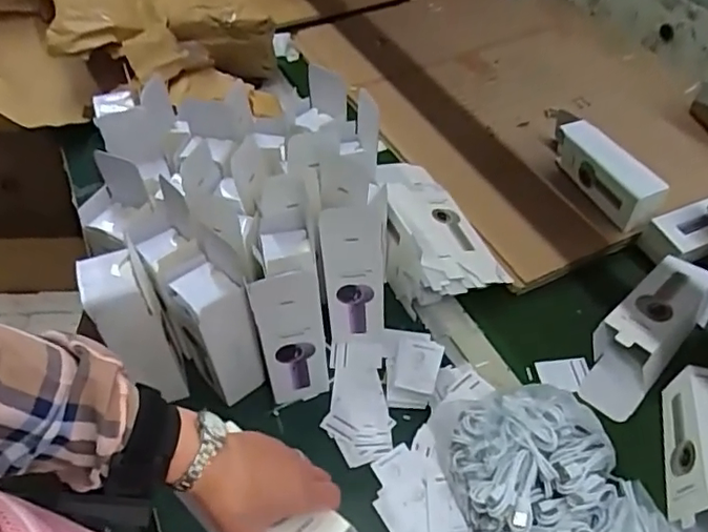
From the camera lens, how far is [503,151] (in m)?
1.123

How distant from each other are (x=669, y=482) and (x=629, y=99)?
0.710m

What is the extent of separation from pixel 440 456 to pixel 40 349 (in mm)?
441

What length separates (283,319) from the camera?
0.630m

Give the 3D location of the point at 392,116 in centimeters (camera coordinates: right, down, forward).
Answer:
(7.8, -30.4, 123.9)

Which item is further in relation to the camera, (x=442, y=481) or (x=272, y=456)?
(x=442, y=481)

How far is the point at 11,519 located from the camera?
400 millimetres

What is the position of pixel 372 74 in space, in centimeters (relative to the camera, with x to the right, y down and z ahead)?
(3.6, -37.7, 120.0)

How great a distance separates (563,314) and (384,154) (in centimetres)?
41.6

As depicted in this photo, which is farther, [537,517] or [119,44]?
[119,44]

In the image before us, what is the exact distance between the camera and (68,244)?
1290 millimetres

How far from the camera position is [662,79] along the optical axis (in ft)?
3.472

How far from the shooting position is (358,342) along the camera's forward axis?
80.2cm

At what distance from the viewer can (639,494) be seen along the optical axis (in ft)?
2.046

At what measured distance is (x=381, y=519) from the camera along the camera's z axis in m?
0.648

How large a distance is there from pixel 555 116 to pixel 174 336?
0.740 meters

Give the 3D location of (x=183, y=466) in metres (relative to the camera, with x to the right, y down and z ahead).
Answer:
(-0.125, 0.146, 0.446)

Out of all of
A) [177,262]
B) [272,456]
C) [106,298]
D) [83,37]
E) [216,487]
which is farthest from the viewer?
[83,37]

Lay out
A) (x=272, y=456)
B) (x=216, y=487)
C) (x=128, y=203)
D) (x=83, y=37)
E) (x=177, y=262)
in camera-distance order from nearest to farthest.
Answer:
(x=216, y=487)
(x=272, y=456)
(x=177, y=262)
(x=128, y=203)
(x=83, y=37)

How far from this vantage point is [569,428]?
2.169 feet

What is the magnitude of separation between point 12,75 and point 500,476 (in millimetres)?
1204

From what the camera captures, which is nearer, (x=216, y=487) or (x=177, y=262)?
(x=216, y=487)

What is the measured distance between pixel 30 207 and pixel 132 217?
0.641 m
